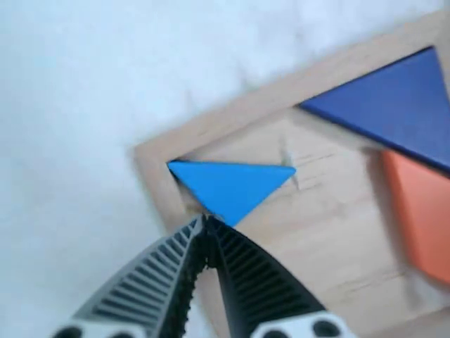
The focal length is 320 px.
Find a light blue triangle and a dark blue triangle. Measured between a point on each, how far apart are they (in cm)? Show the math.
Light blue triangle: pixel (228, 189), depth ≈ 12.2 cm
Dark blue triangle: pixel (396, 105), depth ≈ 11.3 cm
Offset in the image plane ≈ 6.7 cm
Depth offset = 12.2 - 11.3 = 0.9 cm
Straight-line distance = √(offset in the image plane² + depth offset²) = √(6.7² + 0.9²) = 6.8 cm
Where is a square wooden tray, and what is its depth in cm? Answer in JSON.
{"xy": [327, 224], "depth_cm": 12.6}
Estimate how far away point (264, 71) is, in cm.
11.7
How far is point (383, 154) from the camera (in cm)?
12.0
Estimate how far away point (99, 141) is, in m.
0.123
